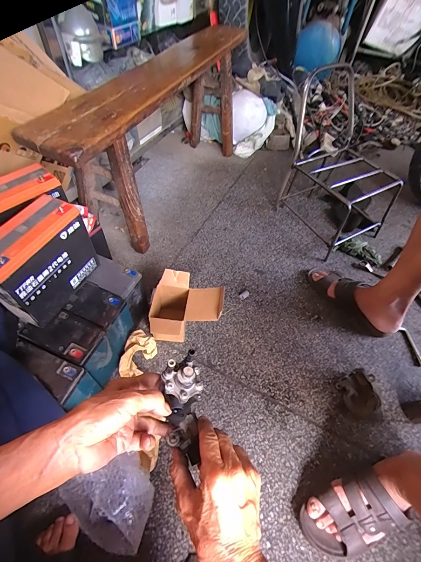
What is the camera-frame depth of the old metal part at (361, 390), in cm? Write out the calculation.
Opposite edges: (350, 372), (371, 415)
True size across the view ~ 10.8 cm
Apparent size = sqrt((371 - 350)**2 + (415 - 372)**2) = 48 px
Focal length ~ 280 px
Depth = focal length * true size / apparent size = 280 * 10.8 / 48 = 63.0 cm
